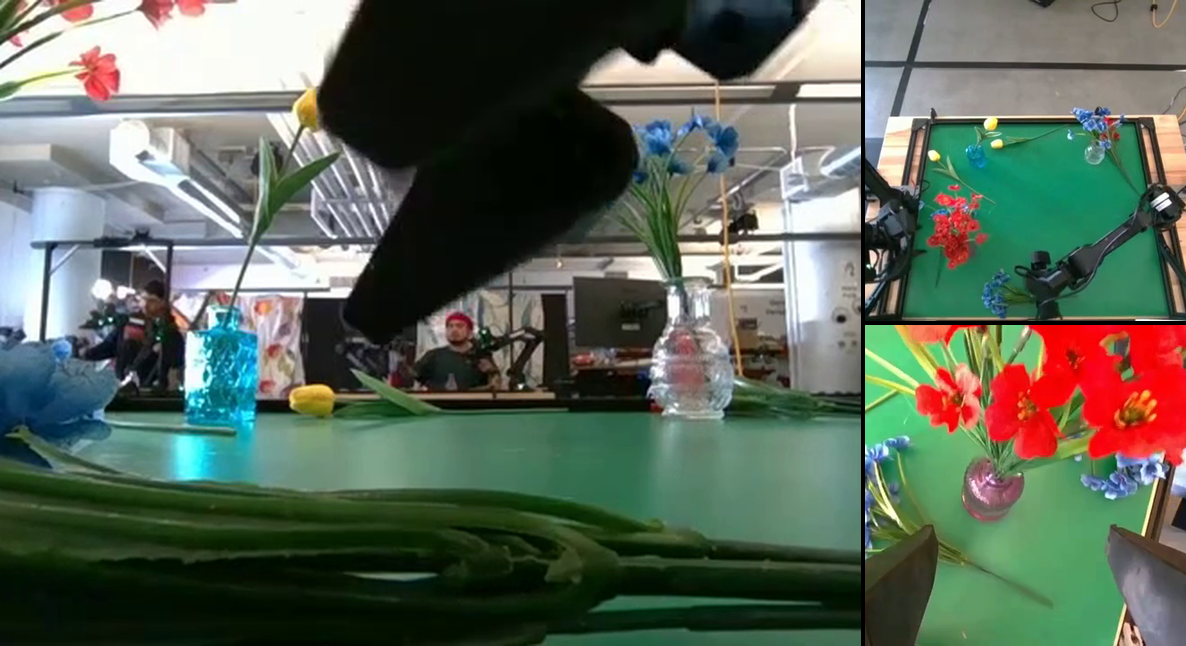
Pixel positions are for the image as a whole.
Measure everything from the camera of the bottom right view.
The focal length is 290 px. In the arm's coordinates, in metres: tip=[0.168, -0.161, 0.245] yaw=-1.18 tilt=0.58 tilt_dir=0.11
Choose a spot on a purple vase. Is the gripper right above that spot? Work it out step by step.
Purple vase: at (992, 490)
Where the gripper would land: (970, 546)
Gap right in the image ≈ 0.011 m
Gap up in the image ≈ 0.051 m
Image right, in the arm's axes = (cos(yaw), sin(yaw)) = (cos(-1.18), sin(-1.18)) = (0.381, -0.925)
Image up, in the arm's axes = (-sin(yaw), cos(yaw)) = (0.925, 0.381)
Move = gap right × image right + gap up × image up = 0.011 × (0.381, -0.925) + 0.051 × (0.925, 0.381) = (0.051, 0.009) m
New position = tip + move = (0.168, -0.161) + (0.051, 0.009) = (0.219, -0.152) m
Length of the move = √(0.051² + 0.009²) = 0.052 m
Lined up (within 0.02 m)? 0.052 ≥ 0.02, so no
